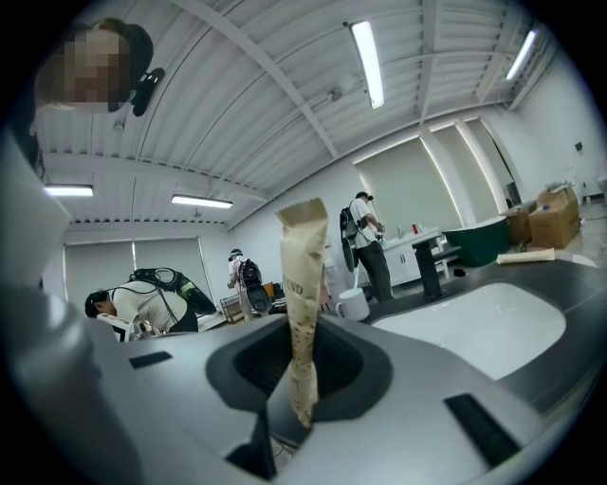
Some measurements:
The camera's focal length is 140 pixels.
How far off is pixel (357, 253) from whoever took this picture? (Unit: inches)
The camera is 72.1 in from pixel (357, 253).
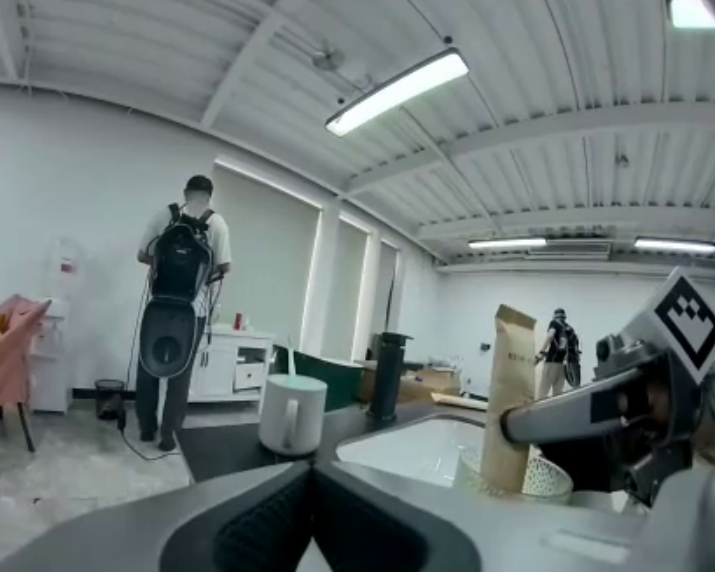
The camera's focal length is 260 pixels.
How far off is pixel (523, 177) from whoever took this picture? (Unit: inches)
The camera is 114.5 in from pixel (523, 177).
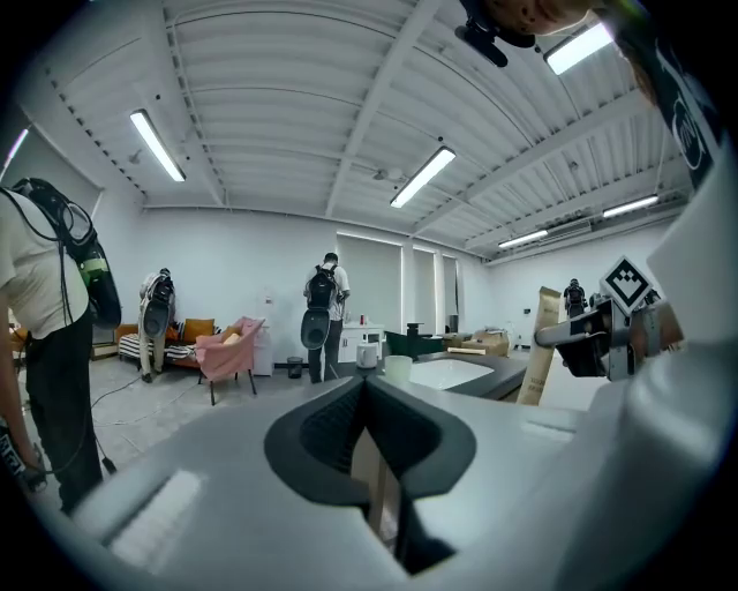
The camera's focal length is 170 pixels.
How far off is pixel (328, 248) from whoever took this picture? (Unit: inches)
The camera is 127.8 in from pixel (328, 248).
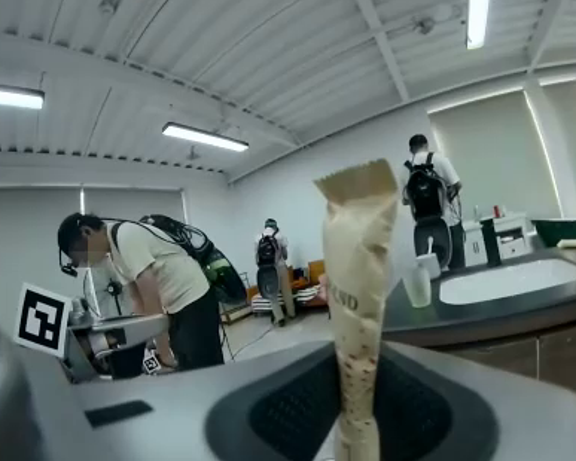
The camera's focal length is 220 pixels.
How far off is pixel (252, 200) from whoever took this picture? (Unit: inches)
The camera is 185.1 in from pixel (252, 200).
